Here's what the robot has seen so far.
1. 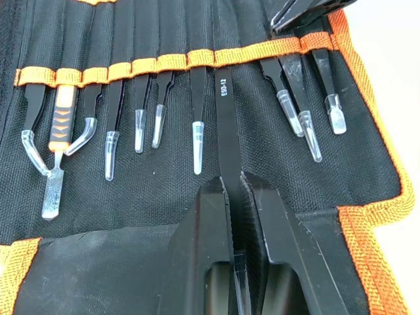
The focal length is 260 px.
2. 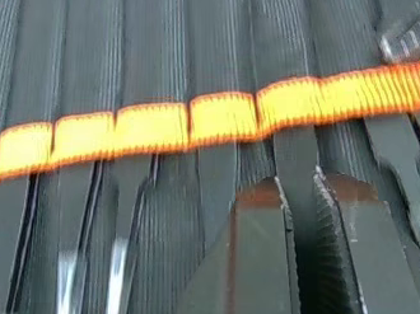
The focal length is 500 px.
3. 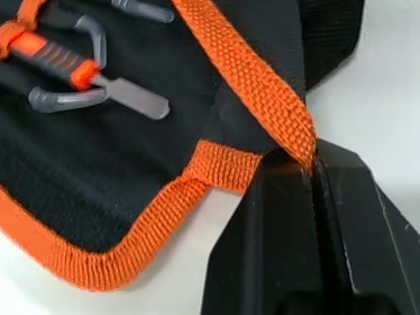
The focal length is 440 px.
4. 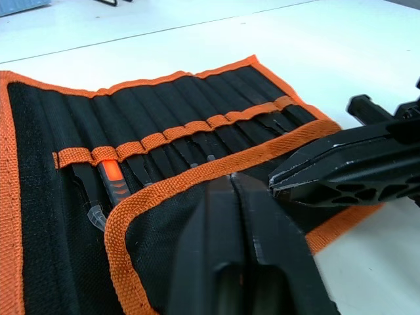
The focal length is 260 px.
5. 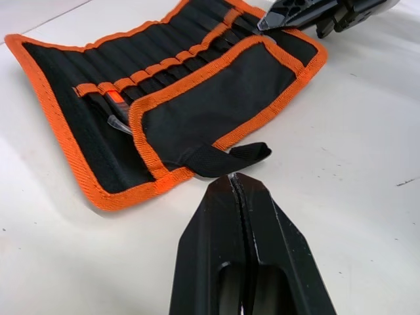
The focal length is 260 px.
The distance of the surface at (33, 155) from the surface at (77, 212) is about 5 centimeters.
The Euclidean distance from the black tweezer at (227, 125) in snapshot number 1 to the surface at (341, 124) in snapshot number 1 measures 6 centimeters.
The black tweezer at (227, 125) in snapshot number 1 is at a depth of 13 centimeters.
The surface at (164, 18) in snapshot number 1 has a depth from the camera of 16 centimeters.
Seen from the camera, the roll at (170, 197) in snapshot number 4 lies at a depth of 12 centimeters.
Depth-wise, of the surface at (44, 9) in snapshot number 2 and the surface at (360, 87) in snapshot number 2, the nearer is the surface at (360, 87) in snapshot number 2.
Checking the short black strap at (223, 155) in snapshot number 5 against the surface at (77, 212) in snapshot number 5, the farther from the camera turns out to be the short black strap at (223, 155) in snapshot number 5.
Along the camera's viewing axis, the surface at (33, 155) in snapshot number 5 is 16 centimeters out.
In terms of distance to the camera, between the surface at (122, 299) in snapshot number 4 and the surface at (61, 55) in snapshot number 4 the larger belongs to the surface at (61, 55) in snapshot number 4.
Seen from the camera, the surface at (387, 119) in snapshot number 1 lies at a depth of 12 centimeters.
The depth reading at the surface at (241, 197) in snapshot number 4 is 8 centimeters.
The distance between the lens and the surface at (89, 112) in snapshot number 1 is 14 centimeters.
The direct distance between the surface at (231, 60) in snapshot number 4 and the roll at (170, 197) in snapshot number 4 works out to 18 centimeters.
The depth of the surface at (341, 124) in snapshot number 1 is 13 centimeters.
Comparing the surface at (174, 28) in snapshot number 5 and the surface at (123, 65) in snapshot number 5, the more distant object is the surface at (174, 28) in snapshot number 5.
